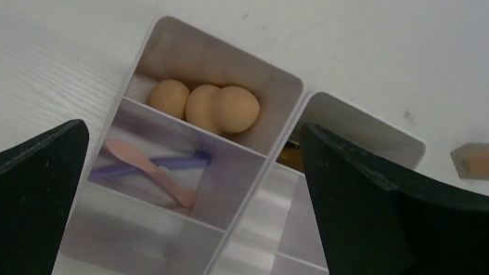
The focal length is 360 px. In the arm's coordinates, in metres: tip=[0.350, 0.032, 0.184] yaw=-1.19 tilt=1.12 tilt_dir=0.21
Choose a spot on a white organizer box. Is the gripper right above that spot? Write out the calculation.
White organizer box: at (246, 246)
Where the gripper would land: (136, 146)
Gap right in the image ≈ 0.099 m
Gap up in the image ≈ -0.085 m
Image right, in the arm's axes = (cos(yaw), sin(yaw)) = (cos(-1.19), sin(-1.19)) = (0.372, -0.928)
Image up, in the arm's axes = (-sin(yaw), cos(yaw)) = (0.928, 0.372)
Move = gap right × image right + gap up × image up = 0.099 × (0.372, -0.928) + (-0.085) × (0.928, 0.372) = (-0.042, -0.123) m
Target = tip + move = (0.350, 0.032) + (-0.042, -0.123) = (0.308, -0.091) m
Length of the move = √((-0.042)² + (-0.123)²) = 0.130 m
Lined up (within 0.02 m)? 0.130 ≥ 0.02, so no
